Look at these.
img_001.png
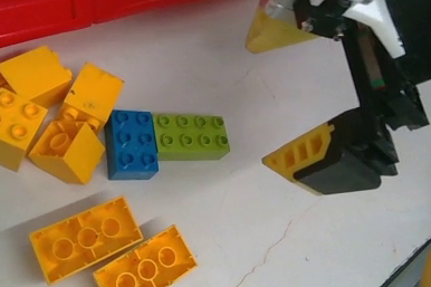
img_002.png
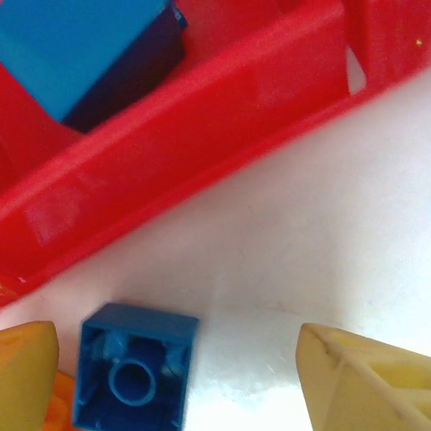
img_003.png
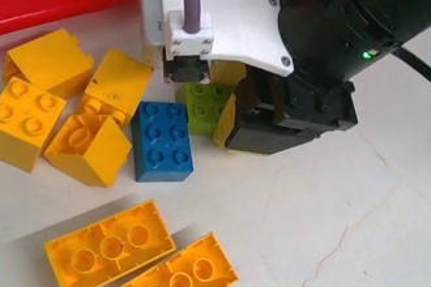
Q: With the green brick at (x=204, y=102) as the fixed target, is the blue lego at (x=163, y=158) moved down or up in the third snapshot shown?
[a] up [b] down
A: a
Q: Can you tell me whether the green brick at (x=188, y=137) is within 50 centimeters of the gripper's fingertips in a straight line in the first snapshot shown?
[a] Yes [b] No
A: a
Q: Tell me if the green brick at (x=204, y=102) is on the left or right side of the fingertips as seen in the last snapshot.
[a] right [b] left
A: b
